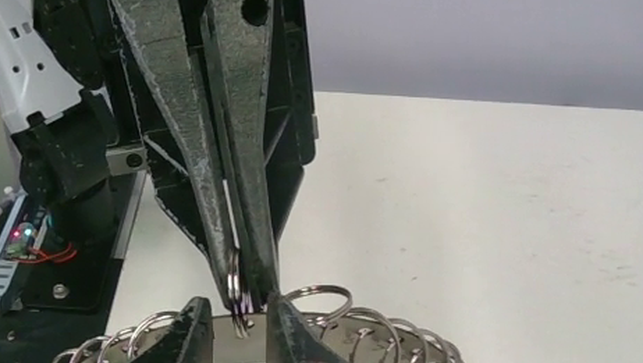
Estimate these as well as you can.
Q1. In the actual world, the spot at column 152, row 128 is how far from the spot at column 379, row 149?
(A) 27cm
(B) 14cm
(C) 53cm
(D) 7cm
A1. C

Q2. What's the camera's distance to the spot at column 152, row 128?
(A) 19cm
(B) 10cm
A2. A

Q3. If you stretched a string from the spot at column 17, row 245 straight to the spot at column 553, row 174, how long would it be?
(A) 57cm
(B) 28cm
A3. A

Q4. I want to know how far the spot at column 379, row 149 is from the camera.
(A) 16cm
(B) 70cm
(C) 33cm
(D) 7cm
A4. B

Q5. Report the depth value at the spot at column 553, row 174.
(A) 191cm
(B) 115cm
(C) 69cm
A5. C

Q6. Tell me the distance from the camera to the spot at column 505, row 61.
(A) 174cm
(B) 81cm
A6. B

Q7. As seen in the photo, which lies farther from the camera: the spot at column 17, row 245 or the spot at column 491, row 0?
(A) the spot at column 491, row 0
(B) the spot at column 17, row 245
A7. A

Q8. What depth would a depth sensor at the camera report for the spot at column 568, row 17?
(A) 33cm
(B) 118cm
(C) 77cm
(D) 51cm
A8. C

